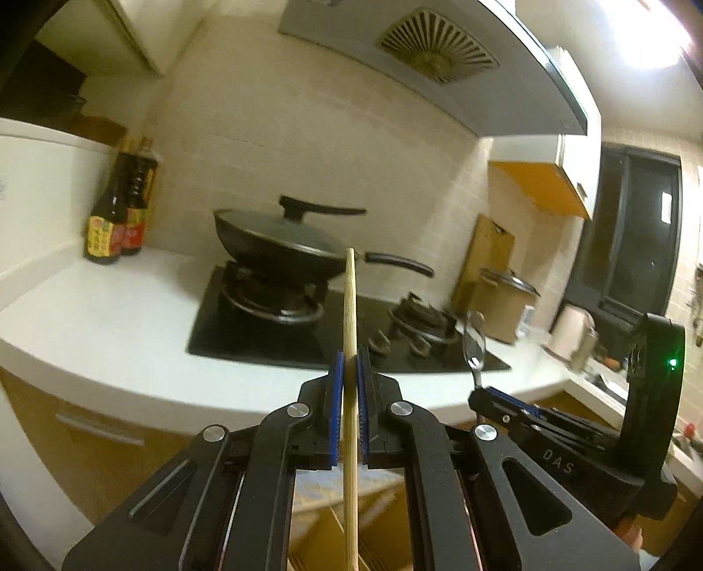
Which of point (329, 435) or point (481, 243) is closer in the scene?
point (329, 435)

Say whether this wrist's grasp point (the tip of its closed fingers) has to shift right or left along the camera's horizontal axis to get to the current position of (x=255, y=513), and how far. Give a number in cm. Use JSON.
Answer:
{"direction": "left", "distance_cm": 2.1}

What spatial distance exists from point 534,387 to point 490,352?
0.177 meters

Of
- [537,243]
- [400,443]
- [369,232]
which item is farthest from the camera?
[537,243]

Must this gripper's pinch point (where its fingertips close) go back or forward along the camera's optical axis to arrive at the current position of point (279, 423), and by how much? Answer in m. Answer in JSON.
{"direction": "back", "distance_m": 0.057}

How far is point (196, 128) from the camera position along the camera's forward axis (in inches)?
22.43

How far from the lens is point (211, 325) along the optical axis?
36.6 centimetres

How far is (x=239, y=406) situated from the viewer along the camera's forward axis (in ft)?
0.805

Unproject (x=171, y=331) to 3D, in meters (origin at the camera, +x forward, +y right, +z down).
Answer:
(0.316, -0.252, 0.056)

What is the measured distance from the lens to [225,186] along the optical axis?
2.199 ft

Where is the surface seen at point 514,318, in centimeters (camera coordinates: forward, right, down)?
(84.2, 58.6, 9.6)

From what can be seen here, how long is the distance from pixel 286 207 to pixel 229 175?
1.007 feet

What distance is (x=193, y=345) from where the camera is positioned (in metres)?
0.303

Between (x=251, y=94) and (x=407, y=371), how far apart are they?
824 millimetres

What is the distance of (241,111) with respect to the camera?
604 mm

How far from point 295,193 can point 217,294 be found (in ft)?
1.364

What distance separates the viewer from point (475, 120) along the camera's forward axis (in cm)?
80.0

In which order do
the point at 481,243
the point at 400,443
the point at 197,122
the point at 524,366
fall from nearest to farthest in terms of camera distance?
the point at 400,443
the point at 197,122
the point at 524,366
the point at 481,243

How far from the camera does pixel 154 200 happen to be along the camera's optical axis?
0.592 metres

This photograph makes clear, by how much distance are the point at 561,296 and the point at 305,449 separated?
1720mm

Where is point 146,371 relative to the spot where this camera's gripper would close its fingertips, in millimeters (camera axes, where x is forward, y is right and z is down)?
(93, -223, 53)

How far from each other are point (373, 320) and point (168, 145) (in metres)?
0.755

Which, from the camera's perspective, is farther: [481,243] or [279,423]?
[481,243]

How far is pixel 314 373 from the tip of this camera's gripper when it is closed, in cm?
24.5

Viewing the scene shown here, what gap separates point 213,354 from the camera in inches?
12.05

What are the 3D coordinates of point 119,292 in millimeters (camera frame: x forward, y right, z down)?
(336, -397, 2)

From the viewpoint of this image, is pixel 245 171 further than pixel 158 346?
Yes
